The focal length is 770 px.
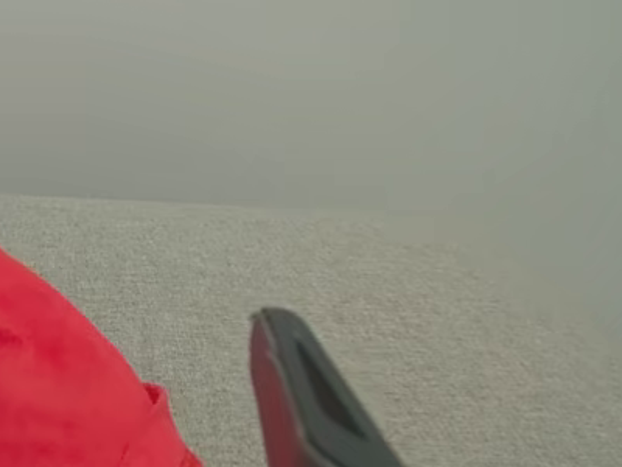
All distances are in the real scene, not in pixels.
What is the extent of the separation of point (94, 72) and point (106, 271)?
0.341 metres

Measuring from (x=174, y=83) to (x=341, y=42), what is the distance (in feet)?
0.456

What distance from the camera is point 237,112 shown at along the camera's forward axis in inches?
26.74

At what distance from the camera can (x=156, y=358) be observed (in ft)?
0.933

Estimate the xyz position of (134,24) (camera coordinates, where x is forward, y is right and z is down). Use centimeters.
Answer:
(61.9, -14.1, -17.1)

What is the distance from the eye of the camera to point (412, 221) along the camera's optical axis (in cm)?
48.5

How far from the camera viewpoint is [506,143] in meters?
0.753

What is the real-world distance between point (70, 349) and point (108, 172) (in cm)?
51.9

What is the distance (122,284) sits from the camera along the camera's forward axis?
32.9cm

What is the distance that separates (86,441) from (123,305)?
15.3 cm

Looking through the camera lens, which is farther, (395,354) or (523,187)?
(523,187)

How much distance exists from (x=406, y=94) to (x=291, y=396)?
63.8 centimetres

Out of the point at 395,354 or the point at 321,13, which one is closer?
the point at 395,354

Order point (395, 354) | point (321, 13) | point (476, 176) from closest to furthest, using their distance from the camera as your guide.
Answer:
point (395, 354) < point (321, 13) < point (476, 176)

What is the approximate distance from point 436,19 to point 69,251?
432 mm

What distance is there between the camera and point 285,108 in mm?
687

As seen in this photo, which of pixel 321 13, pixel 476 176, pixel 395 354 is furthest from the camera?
pixel 476 176

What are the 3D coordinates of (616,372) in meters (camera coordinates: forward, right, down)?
(0.383, 0.129, 0.062)

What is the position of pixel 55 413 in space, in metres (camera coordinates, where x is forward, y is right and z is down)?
(0.163, -0.056, 0.040)

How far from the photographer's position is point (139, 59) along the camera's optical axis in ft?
2.079

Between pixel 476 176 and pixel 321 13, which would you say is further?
pixel 476 176

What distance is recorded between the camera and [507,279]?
0.441m

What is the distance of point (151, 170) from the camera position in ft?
2.249
